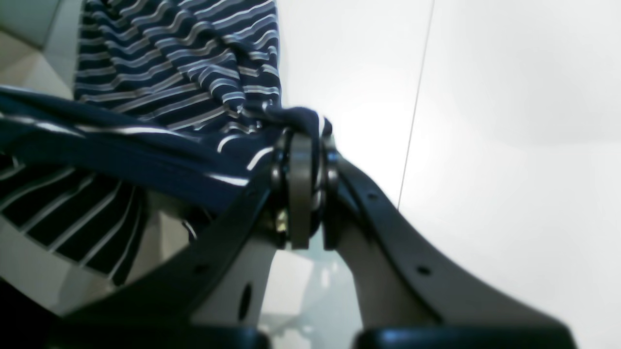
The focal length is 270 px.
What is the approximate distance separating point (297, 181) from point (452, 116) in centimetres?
27.5

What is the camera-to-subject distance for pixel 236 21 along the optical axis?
34.7 cm

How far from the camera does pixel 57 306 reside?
0.363 m

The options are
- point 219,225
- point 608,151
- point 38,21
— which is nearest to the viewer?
point 219,225

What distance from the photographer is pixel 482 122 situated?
296 millimetres

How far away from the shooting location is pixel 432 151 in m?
0.302

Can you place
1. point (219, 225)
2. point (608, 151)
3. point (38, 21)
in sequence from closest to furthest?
point (219, 225) → point (608, 151) → point (38, 21)

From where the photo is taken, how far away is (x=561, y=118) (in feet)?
0.927

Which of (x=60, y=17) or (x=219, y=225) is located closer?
(x=219, y=225)

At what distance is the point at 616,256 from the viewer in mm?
262

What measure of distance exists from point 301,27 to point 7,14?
0.460 metres

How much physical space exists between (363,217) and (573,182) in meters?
0.330

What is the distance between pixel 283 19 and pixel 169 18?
0.158m

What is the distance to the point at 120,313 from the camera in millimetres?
46

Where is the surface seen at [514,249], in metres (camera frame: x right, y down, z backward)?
(0.214, 0.079, -0.278)

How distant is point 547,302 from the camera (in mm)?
268

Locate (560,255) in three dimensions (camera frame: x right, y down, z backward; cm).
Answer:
(25.7, 8.3, -27.0)

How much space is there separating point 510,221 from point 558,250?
53 millimetres

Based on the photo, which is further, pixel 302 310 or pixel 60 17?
pixel 60 17

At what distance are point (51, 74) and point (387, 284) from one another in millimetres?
592

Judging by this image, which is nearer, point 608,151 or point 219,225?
point 219,225

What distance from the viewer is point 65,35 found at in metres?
0.424

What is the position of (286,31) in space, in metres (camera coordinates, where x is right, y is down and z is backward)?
(-0.032, -0.188, -0.348)
